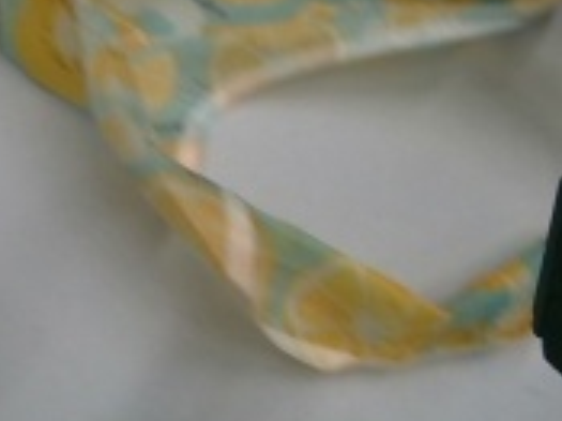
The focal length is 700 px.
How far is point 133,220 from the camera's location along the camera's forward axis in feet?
0.752

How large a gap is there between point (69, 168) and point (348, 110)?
0.382ft

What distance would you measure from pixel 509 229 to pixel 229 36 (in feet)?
0.424

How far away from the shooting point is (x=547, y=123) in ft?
1.045

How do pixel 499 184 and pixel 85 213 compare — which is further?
pixel 499 184

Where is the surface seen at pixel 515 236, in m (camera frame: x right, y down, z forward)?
(0.082, 0.009, 0.275)

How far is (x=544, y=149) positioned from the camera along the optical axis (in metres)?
0.309

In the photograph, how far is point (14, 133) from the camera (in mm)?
233

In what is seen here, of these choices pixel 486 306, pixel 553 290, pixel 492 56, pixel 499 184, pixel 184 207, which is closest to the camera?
pixel 553 290

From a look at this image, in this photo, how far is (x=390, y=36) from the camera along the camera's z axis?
305 millimetres

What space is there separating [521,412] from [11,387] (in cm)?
15.3

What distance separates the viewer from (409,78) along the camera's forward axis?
0.310 meters

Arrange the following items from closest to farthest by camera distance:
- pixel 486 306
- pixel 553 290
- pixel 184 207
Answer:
pixel 553 290 → pixel 184 207 → pixel 486 306

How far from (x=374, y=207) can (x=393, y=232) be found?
0.037 feet

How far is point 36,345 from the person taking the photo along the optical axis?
19.6 centimetres

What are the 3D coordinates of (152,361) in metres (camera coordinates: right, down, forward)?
(-0.038, 0.044, 0.204)

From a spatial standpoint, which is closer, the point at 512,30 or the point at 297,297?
the point at 297,297

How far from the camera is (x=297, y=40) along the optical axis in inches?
11.72

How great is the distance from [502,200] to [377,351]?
95 mm

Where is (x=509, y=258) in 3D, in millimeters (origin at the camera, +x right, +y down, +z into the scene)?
(78, 16, 267)

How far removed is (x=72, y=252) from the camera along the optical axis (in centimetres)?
21.5

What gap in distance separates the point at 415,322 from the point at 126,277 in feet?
0.287

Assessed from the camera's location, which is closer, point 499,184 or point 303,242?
point 303,242
